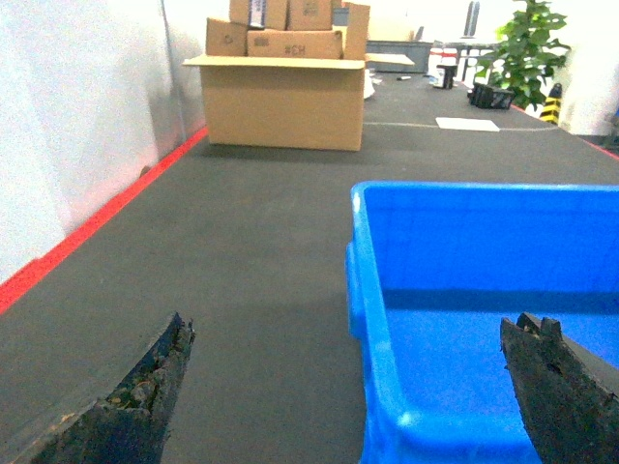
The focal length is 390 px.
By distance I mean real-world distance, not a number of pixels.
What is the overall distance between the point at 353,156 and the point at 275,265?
0.58 m

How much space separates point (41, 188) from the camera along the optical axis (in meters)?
0.66

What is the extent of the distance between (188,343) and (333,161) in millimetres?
1016

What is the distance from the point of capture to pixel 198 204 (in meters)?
0.84

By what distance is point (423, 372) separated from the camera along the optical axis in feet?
1.45

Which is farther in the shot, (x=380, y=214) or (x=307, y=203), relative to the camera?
(x=307, y=203)

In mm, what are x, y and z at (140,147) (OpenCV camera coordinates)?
(-448, -238, 985)

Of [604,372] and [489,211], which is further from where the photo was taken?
[489,211]

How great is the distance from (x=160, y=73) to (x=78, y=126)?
15.23 inches

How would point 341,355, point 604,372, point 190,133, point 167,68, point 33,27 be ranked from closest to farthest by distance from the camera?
point 604,372, point 341,355, point 33,27, point 167,68, point 190,133

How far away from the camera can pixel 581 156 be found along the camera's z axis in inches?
46.08

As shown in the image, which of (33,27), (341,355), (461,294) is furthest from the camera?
(33,27)

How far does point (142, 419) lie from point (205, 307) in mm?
492

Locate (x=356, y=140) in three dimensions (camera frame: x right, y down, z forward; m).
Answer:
(0.111, -0.294, 1.139)

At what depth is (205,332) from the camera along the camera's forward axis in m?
0.50

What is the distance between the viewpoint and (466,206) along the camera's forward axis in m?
0.49

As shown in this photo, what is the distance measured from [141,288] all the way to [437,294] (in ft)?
1.42

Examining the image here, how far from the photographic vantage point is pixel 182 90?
3.972 feet

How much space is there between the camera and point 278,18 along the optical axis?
107.4cm

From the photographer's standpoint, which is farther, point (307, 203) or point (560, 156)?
point (560, 156)

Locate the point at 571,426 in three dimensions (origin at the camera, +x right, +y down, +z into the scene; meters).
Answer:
(0.052, 0.038, 0.079)

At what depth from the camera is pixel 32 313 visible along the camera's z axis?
529 millimetres

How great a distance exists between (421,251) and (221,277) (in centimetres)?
30.3
